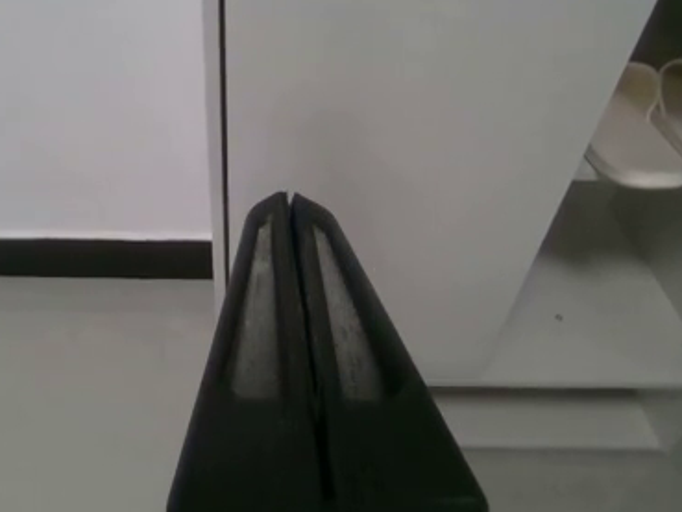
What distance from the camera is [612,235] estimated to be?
0.78 metres

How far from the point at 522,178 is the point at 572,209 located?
15.69 inches

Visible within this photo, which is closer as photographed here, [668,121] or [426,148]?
[426,148]

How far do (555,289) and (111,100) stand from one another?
0.53 meters

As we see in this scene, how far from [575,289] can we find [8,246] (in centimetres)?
69.1

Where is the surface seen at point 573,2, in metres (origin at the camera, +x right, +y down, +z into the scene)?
(0.123, -0.136, 0.348)

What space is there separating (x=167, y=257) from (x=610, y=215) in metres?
0.56

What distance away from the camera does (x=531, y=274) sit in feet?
2.36

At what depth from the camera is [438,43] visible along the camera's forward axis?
0.35m

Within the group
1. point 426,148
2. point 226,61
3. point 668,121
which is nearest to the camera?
point 226,61

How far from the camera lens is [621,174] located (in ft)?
1.64

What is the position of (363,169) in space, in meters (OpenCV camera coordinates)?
(0.013, -0.057, 0.406)

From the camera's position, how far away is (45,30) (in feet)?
1.86

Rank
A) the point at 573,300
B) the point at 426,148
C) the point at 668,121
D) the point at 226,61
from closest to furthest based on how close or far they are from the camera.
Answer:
the point at 226,61 → the point at 426,148 → the point at 668,121 → the point at 573,300

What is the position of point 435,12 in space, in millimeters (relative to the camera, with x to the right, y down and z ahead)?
(49, -132, 338)

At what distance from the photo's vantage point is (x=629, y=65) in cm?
55.3

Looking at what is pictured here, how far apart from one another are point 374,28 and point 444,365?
13.37 inches

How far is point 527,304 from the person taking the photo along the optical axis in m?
0.69

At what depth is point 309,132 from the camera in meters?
0.38

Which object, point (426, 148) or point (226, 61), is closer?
point (226, 61)

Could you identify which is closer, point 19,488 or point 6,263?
point 19,488

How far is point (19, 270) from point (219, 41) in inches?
23.65

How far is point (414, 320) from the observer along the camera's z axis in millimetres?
531
